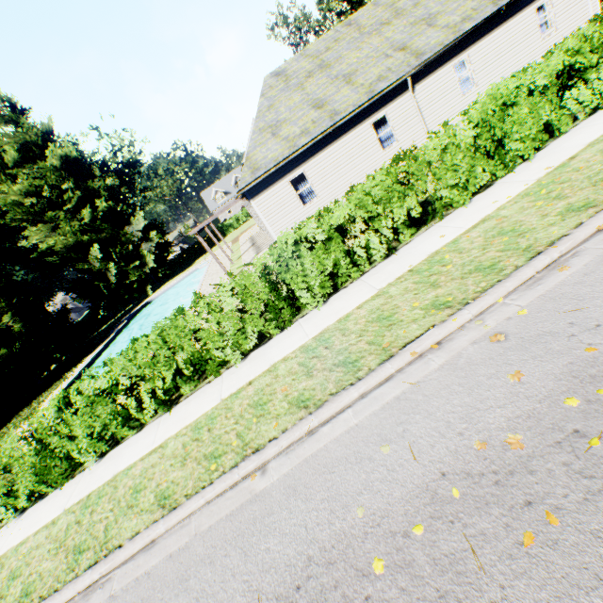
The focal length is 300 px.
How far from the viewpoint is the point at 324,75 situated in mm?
16250

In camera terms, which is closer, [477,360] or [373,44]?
[477,360]

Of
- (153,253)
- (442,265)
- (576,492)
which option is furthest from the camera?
(153,253)

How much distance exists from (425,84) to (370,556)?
1887 centimetres

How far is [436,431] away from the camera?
3.29 metres

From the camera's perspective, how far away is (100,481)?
638 centimetres

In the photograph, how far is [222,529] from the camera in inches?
151

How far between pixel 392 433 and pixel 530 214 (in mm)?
4695

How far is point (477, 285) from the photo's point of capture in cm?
464

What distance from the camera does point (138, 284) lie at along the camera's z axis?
3706 centimetres

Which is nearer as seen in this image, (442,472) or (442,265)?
(442,472)

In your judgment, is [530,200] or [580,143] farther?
[580,143]

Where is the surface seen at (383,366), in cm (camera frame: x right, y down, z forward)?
(120, 94, 439)

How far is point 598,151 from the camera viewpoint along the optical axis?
19.0 ft

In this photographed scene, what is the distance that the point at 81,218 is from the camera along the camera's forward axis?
33031 millimetres

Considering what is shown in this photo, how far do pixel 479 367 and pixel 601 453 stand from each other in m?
1.32

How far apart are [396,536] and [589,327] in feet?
9.73

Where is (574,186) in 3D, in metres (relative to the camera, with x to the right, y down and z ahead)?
(4.81, -2.04, 5.32)

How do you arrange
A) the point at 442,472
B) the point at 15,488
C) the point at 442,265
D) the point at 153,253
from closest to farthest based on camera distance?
the point at 442,472 < the point at 442,265 < the point at 15,488 < the point at 153,253

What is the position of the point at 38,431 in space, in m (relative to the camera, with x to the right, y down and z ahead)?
(-6.21, 3.05, 7.11)

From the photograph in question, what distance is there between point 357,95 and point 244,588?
58.7ft

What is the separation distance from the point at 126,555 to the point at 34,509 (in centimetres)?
489

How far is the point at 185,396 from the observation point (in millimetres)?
7430
